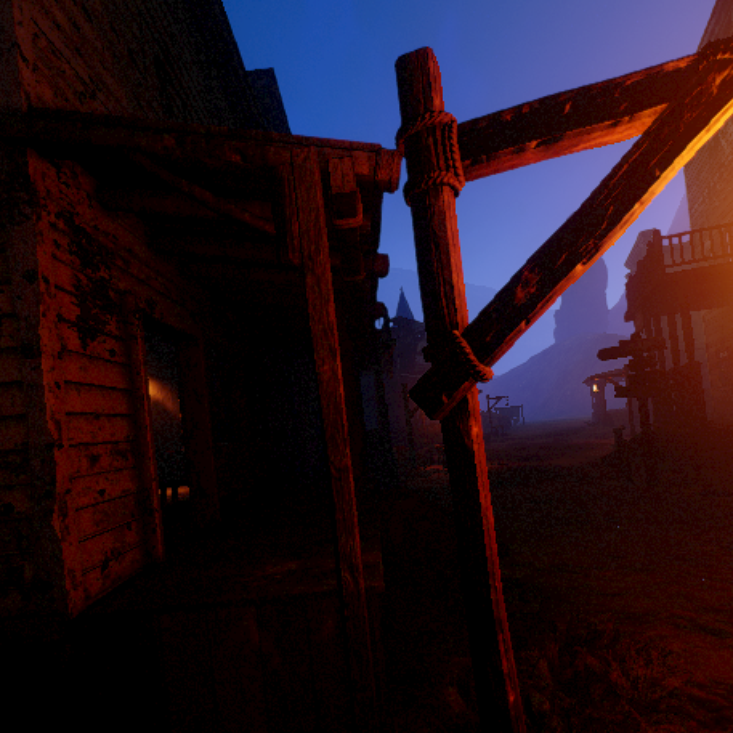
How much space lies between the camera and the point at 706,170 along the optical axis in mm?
19163

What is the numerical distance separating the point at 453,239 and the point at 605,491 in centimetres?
1079

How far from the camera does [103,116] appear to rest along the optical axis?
11.2 feet

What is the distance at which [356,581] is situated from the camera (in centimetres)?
290

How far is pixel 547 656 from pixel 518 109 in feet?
10.4

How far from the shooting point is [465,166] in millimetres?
2002

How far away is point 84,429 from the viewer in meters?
3.54

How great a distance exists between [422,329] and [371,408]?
746 centimetres

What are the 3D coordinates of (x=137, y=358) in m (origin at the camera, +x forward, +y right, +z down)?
(4.38, -1.96, -0.05)

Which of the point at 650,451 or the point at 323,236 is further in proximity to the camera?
the point at 650,451

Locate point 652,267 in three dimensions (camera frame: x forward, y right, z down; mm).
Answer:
(13906, 7488, -2527)

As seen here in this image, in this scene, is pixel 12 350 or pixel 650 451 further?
pixel 650 451

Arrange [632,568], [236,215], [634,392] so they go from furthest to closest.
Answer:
[634,392]
[632,568]
[236,215]

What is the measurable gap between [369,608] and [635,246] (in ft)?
135

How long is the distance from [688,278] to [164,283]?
12215 mm

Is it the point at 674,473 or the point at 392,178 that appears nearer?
the point at 392,178

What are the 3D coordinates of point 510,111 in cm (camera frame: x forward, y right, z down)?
(195, 52, -90)

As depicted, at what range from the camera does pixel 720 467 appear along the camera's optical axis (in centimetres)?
1162

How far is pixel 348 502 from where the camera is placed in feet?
9.68

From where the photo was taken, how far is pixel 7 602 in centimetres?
305

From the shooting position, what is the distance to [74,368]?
11.6ft

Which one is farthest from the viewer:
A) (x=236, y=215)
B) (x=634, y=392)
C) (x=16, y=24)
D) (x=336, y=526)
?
(x=634, y=392)

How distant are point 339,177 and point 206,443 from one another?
3798 millimetres
